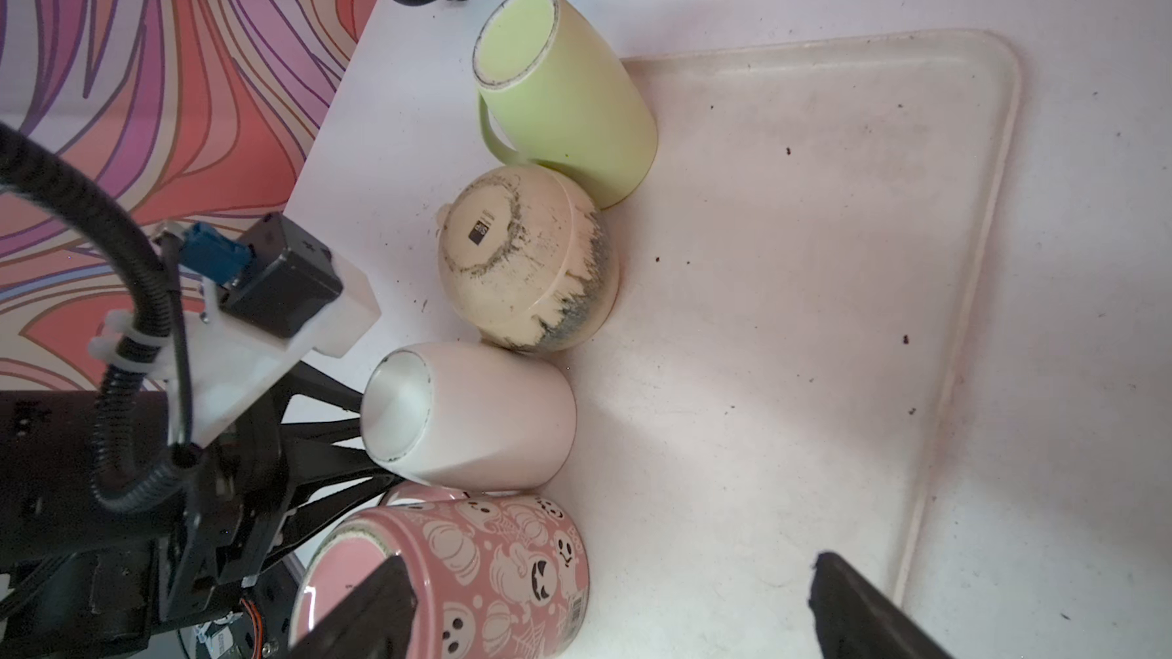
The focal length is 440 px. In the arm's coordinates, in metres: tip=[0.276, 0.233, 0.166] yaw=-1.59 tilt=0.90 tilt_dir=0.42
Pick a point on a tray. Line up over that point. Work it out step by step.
Tray: at (762, 373)
Where the gripper would land: (741, 524)
Error right in the picture ≈ 0.018 m
Error up in the picture ≈ 0.069 m
Picture right, in the arm's axes = (cos(yaw), sin(yaw)) = (cos(-1.59), sin(-1.59)) = (-0.019, -1.000)
Picture up, in the arm's axes = (-sin(yaw), cos(yaw)) = (1.000, -0.019)
Move = error right * picture right + error up * picture up = 0.018 * (-0.019, -1.000) + 0.069 * (1.000, -0.019) = (0.069, -0.019) m
Target = tip + move = (0.276, 0.233) + (0.069, -0.019) = (0.345, 0.214) m
Distance to move = sqrt(0.069^2 + (-0.019)^2) = 0.072 m
Lined up to begin with (within 0.02 m)? 0.072 >= 0.02, so no
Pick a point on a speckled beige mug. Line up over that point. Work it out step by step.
Speckled beige mug: at (526, 256)
Where the gripper would land: (741, 524)
Error right in the picture ≈ -0.076 m
Error up in the picture ≈ 0.119 m
Picture right, in the arm's axes = (cos(yaw), sin(yaw)) = (cos(-1.59), sin(-1.59)) = (-0.019, -1.000)
Picture up, in the arm's axes = (-sin(yaw), cos(yaw)) = (1.000, -0.019)
Move = error right * picture right + error up * picture up = -0.076 * (-0.019, -1.000) + 0.119 * (1.000, -0.019) = (0.120, 0.074) m
Target = tip + move = (0.276, 0.233) + (0.120, 0.074) = (0.396, 0.307) m
Distance to move = sqrt(0.120^2 + 0.074^2) = 0.141 m
Lined up to begin with (within 0.02 m)? 0.141 >= 0.02, so no
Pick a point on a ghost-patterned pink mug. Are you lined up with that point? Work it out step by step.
Ghost-patterned pink mug: at (491, 553)
Where the gripper would land: (741, 524)
Error right in the picture ≈ -0.096 m
Error up in the picture ≈ -0.009 m
Picture right, in the arm's axes = (cos(yaw), sin(yaw)) = (cos(-1.59), sin(-1.59)) = (-0.019, -1.000)
Picture up, in the arm's axes = (-sin(yaw), cos(yaw)) = (1.000, -0.019)
Move = error right * picture right + error up * picture up = -0.096 * (-0.019, -1.000) + (-0.009) * (1.000, -0.019) = (-0.007, 0.096) m
Target = tip + move = (0.276, 0.233) + (-0.007, 0.096) = (0.269, 0.329) m
Distance to move = sqrt((-0.007)^2 + 0.096^2) = 0.096 m
Lined up (within 0.02 m)? 0.096 >= 0.02, so no
